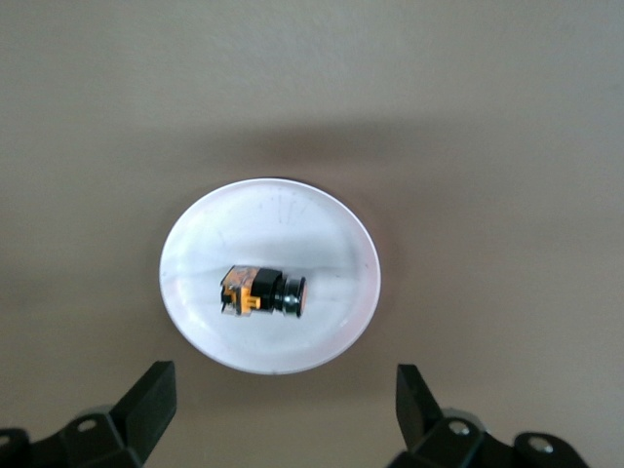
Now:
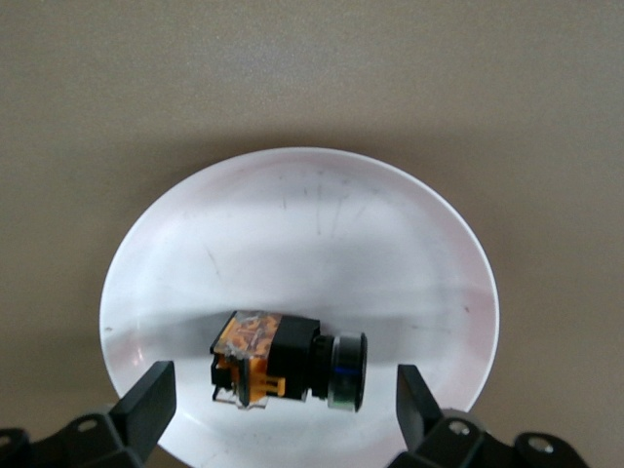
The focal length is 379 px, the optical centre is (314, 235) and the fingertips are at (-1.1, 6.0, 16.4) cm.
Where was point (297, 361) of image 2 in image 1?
[266, 290]
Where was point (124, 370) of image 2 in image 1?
[172, 296]
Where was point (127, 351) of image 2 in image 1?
[174, 286]
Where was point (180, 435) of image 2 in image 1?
[202, 336]
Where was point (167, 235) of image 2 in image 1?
[195, 223]
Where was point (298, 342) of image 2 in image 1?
[267, 281]
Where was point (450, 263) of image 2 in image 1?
[355, 240]
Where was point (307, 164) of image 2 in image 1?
[272, 184]
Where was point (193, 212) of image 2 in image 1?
[210, 210]
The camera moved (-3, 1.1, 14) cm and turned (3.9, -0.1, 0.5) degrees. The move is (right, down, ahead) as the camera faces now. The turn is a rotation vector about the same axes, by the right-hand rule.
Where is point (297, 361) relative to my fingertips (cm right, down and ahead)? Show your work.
Same point in image 1: (266, 290)
Lens distortion: small
Without the rotation = (266, 290) rotated by (-3.9, 0.1, -0.5) degrees = (267, 317)
Parallax in y = 317 − 361 = -44 px
Pixels from centre = 317 − 235 = 82 px
Depth = (focal length × move down − pixels from centre × move ahead) / parallax = (379 × 1.1 − 82 × 14) / (-44) = (416.9 − 1148) / (-44) = -731.1 / (-44) = 16.6 cm
Right of the camera = (x − centre x) × depth / focal length = (297 − 314) × 16.6 / 379 = -0.7 cm
Down from the camera = (y − centre y) × depth / focal length = (361 − 235) × 16.6 / 379 = 5.5 cm
Offset = (right, down, depth) − fingertips = (-0.7, 5.5, 16.6) − (-1.1, 6.0, 16.4) = (0.4, -0.5, 0.2) cm
Between the fingers? yes
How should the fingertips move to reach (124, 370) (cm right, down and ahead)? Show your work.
Same point in image 1: (172, 296)
Lens distortion: small
Without the rotation = (172, 296) rotated by (-3.9, 0.1, -0.5) degrees = (171, 324)
Parallax in x = 171 − 124 = 47 px
Pixels from centre = 171 − 314 = -143 px
Depth = (focal length × move right − pixels from centre × move ahead) / parallax = (379 × (-3) − (-143) × 14) / 47 = (-1137 − (-2002)) / 47 = 865 / 47 = 18.4 cm
Right of the camera ≈ -9.4 cm
Down from the camera ≈ 6.6 cm
Offset = (right, down, depth) − fingertips = (-9.4, 6.6, 18.4) − (-1.1, 6.0, 16.4) = (-8.3, 0.6, 2.0) cm
Between the fingers? no
